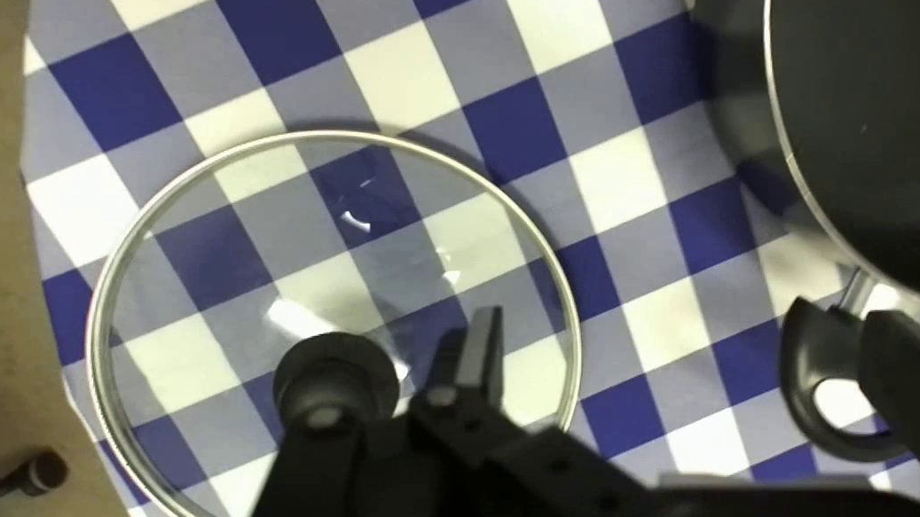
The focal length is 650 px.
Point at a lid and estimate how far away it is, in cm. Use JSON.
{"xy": [325, 231], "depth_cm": 33.3}
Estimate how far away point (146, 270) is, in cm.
32.9
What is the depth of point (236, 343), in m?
0.34
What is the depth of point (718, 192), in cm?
35.2
